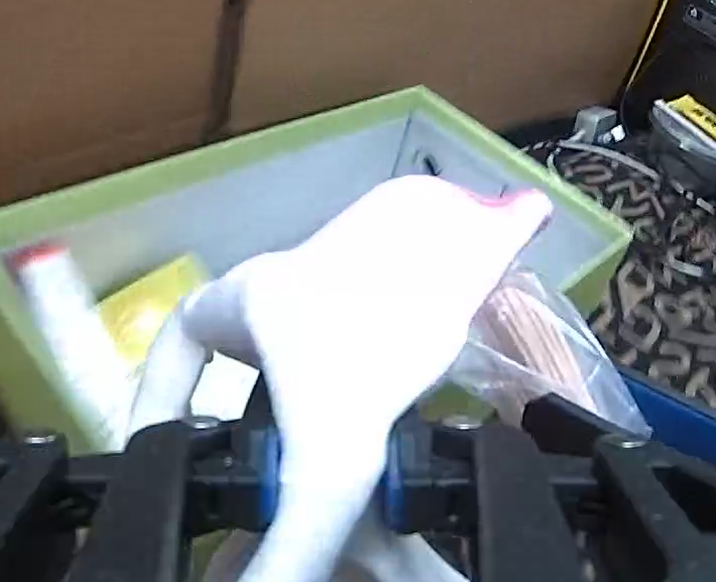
### How far away from the viewer does the point at column 10, row 529 sit? No need to be exact. Write numbers in words.
Seven centimetres.

### Is the point at column 96, row 577 out past 4 centimetres from the camera?
Yep.

### Estimate depth: the point at column 75, row 38. No need to be exact. Write numbers in words.
Twenty-nine centimetres.

### Would you say the point at column 44, row 484 or the point at column 516, row 74 is farther from the camera?
The point at column 516, row 74.

### How far does the camera sit from the point at column 87, row 84? No need to be exact. Write numbers in words.
Thirty-one centimetres.

### Between the point at column 87, row 84 and the point at column 44, row 484, what's the distance? No need to be exact. Write numbers in words.
Twenty-seven centimetres.

### Find the depth of the point at column 35, row 5. No need to be exact. Write numbers in words.
Twenty-seven centimetres.

